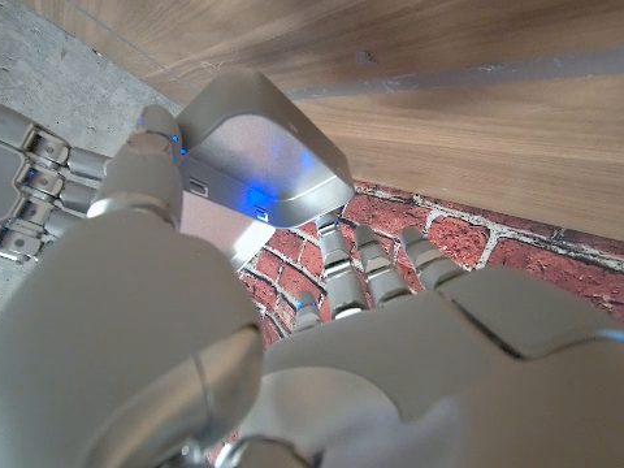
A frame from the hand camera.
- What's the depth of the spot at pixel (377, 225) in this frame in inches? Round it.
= 21
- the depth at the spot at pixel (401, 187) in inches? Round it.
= 20
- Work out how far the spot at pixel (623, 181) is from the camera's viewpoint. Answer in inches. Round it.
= 9
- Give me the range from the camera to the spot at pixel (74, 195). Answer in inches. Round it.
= 8
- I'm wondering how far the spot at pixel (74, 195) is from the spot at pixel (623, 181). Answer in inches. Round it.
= 16
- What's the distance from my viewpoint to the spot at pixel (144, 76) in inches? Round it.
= 23
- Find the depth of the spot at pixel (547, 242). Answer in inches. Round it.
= 14
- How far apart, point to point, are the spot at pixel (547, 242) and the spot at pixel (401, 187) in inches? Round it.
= 8
